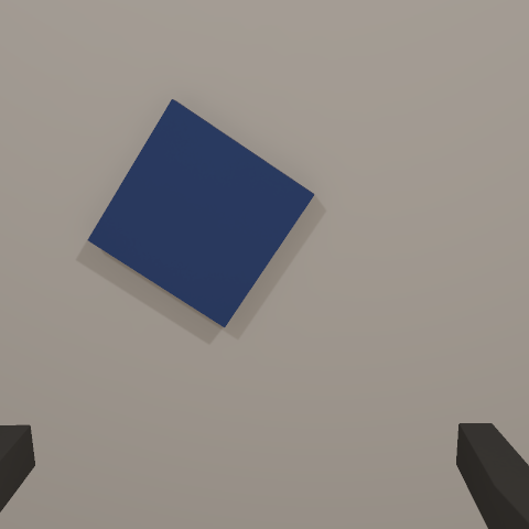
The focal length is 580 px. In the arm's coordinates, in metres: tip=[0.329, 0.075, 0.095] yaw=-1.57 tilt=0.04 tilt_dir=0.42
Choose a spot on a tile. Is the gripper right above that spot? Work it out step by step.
Tile: pixel (200, 214)
Going straight down, the gripper lands at: (262, 341)
Offset right in the image: about -0.017 m
Offset up in the image: about 0.042 m
Image right, in the arm's axes = (cos(yaw), sin(yaw)) = (cos(-1.57), sin(-1.57)) = (0.001, -1.000)
Image up, in the arm's axes = (-sin(yaw), cos(yaw)) = (1.000, 0.001)
Move = offset right * image right + offset up * image up = -0.017 * (0.001, -1.000) + 0.042 * (1.000, 0.001) = (0.042, 0.017) m
Goal = tip + move = (0.329, 0.075) + (0.042, 0.017) = (0.371, 0.092) m
Distance to move = sqrt(0.042^2 + 0.017^2) = 0.045 m
Lined up (within 0.02 m)? 0.045 >= 0.02, so no
